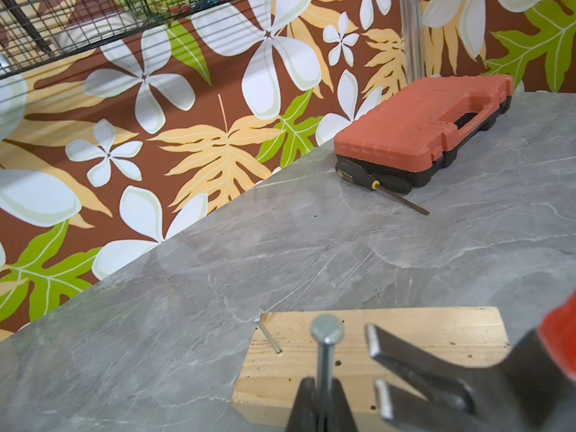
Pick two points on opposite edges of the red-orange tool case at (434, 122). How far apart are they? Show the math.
Actual size ≈ 27.9 cm
Opposite edges: (366, 169), (503, 75)
Size in the image = √((503 - 366)² + (169 - 75)²) = 166 px
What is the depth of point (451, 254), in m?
0.32
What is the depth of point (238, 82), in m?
0.53
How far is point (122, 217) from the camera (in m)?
0.50
